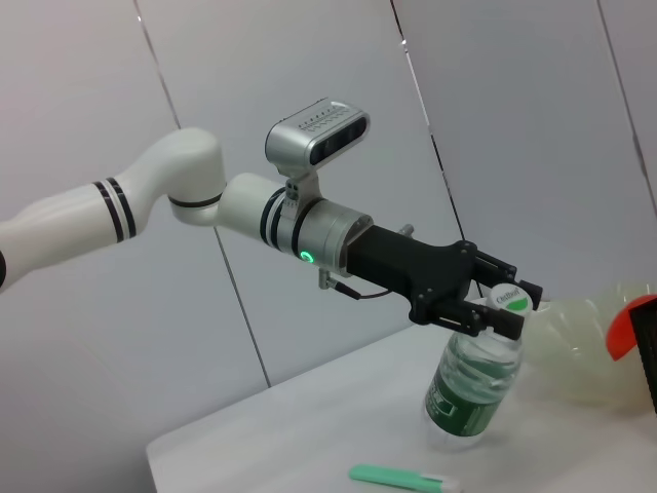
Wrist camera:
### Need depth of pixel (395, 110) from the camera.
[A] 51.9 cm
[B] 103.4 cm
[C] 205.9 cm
[B]

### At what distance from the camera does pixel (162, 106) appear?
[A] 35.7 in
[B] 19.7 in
[A]

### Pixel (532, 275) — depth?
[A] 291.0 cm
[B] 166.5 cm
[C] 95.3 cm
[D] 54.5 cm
[C]

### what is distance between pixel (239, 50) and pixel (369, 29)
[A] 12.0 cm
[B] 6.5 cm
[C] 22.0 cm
[C]

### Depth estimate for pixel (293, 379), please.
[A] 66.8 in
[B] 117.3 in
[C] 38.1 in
[C]

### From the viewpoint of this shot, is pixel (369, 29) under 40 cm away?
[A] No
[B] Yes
[A]

